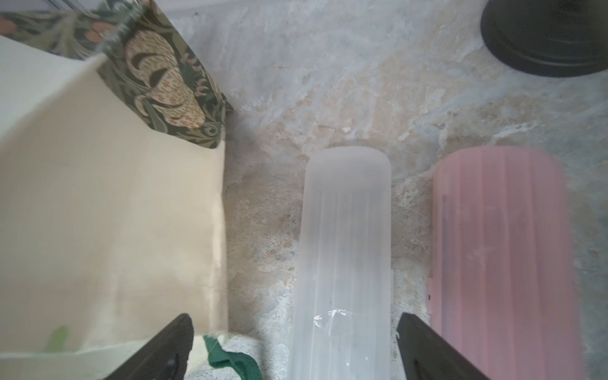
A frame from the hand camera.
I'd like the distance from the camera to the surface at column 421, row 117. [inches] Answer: 8.1 inches.
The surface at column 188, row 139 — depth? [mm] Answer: 208 millimeters.
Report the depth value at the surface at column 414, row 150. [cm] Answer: 19.9 centimeters.
